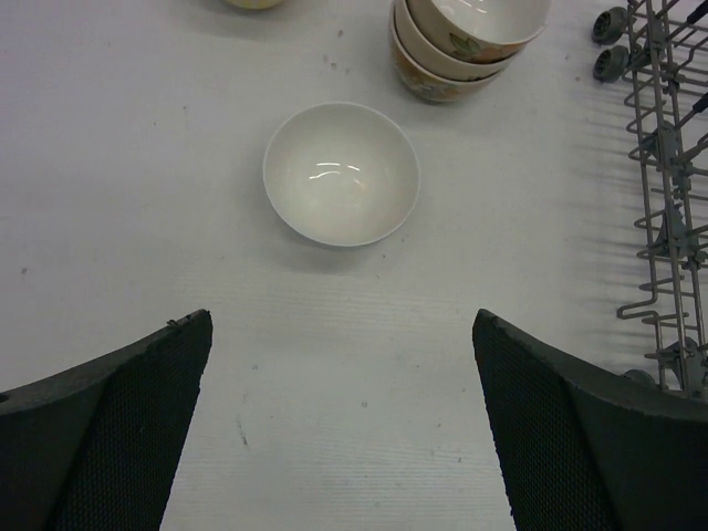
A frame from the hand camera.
Q: What's the 3D distance the table at (x=133, y=167) to pixel (x=682, y=281)? Roughly is fine.
A: ~52cm
Q: depth of the table at (x=133, y=167)
Roughly is fine.
A: ~36cm
Q: Camera-to-pixel (x=440, y=323) range? Roughly is fine.
A: ~37cm
Q: What's the camera's distance to pixel (x=544, y=208)? Roughly is fine.
A: ~41cm
Q: Is the camera closer to pixel (x=33, y=395) than to pixel (x=574, y=231)? Reply YES or NO.
A: YES
Q: Between pixel (x=209, y=284) and pixel (x=682, y=281), which is further from where the shot was taken?
A: pixel (x=682, y=281)
